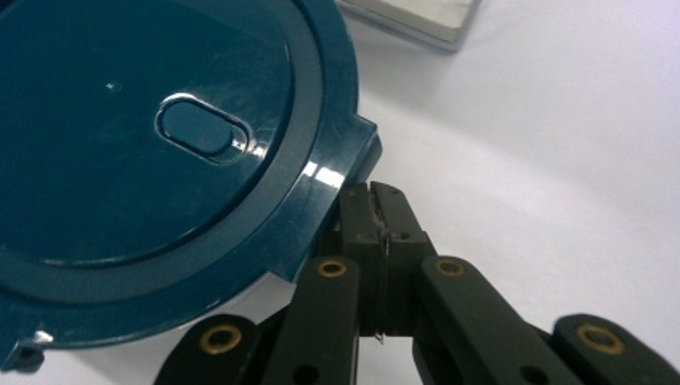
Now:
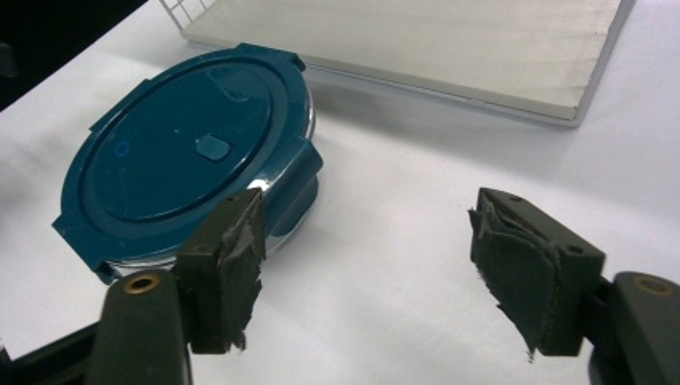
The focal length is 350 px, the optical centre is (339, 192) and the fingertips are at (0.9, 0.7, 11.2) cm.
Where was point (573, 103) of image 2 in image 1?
[455, 23]
